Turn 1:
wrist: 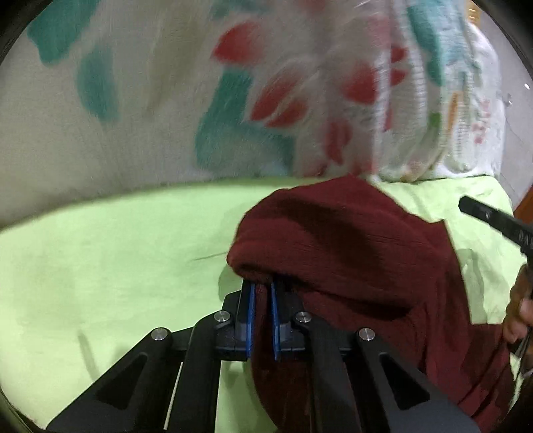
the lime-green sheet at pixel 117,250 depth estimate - 0.113 metres
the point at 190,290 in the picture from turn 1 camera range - 0.116 metres
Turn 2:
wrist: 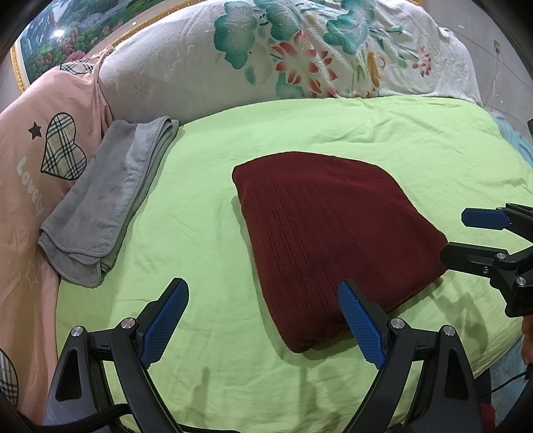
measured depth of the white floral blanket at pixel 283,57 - 0.414 metres
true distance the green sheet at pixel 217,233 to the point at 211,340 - 0.157 metres
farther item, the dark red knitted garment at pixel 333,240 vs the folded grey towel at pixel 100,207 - the folded grey towel
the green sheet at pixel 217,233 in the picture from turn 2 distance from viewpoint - 0.306 metres
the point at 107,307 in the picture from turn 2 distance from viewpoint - 0.246 metres
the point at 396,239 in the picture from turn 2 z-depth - 0.185 metres
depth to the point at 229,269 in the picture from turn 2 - 0.264 metres
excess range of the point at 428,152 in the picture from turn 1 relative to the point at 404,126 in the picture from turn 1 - 0.038 metres
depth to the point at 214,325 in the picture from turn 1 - 0.070 metres
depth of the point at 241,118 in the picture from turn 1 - 0.136 metres
